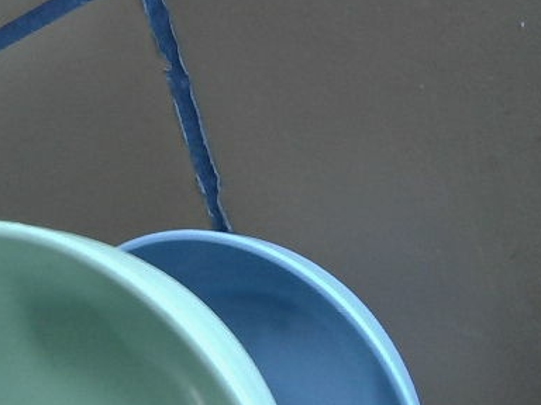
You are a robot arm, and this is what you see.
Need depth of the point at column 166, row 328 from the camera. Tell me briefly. Its depth is about 7.2 in.
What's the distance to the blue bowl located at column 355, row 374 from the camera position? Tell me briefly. Roughly 9.1 in from the viewpoint.
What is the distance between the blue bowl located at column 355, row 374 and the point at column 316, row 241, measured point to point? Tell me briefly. Close to 1.9 in.
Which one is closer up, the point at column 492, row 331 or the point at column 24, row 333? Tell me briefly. That would be the point at column 24, row 333.
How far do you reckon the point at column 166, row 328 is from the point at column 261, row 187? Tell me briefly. Best guess: 3.3 in.
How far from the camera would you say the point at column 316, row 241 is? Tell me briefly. Somewhere near 9.7 in.
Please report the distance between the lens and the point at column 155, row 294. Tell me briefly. Approximately 7.0 in.
